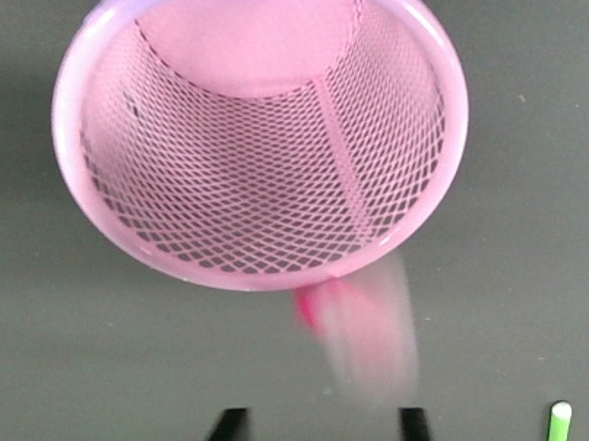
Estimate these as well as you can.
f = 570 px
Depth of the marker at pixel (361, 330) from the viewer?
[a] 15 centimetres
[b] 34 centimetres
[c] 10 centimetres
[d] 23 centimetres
b
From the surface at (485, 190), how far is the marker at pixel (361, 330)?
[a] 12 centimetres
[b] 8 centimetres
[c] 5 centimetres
a
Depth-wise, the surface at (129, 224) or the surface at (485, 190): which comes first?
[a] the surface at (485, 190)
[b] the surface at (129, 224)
b
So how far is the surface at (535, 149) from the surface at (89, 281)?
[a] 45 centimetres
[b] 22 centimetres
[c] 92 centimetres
b
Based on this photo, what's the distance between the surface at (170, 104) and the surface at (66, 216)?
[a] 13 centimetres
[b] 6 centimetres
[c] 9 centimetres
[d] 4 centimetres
c
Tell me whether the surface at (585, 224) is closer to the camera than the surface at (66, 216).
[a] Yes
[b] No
b
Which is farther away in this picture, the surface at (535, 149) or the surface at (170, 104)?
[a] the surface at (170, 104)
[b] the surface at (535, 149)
b
